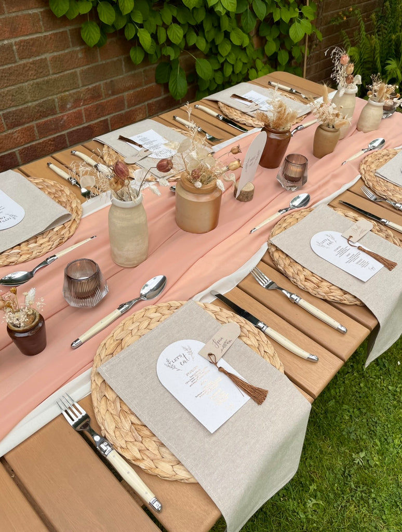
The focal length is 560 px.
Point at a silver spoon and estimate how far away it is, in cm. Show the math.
Location: (123, 308)
Edges: (71, 346), (164, 278)
Span in the image = √((164 − 71)² + (346 − 278)²) = 115 px
Actual span ≈ 20.5 cm
Distance = focal length × actual span / span in the image = 560 × 20.5 / 115 = 99.8 cm
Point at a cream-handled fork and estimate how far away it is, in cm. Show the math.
Location: (106, 449)
Edges: (60, 398), (160, 510)
Span in the image = √((160 − 60)² + (510 − 398)²) = 150 px
Actual span ≈ 21.8 cm
Distance = focal length × actual span / span in the image = 560 × 21.8 / 150 = 81.4 cm
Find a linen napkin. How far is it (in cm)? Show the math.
Location: (262, 91)
Edges: (206, 96), (308, 106)
Span in the image = √((308 − 206)² + (106 − 96)²) = 102 px
Actual span ≈ 29.4 cm
Distance = focal length × actual span / span in the image = 560 × 29.4 / 102 = 161.4 cm
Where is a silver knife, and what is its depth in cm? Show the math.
Location: (267, 329)
Edges: (210, 291), (317, 361)
Span in the image = √((317 − 210)² + (361 − 291)²) = 128 px
Actual span ≈ 21.9 cm
Distance = focal length × actual span / span in the image = 560 × 21.9 / 128 = 95.8 cm
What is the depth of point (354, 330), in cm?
98.6
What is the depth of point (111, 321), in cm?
96.5
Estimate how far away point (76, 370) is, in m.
0.900
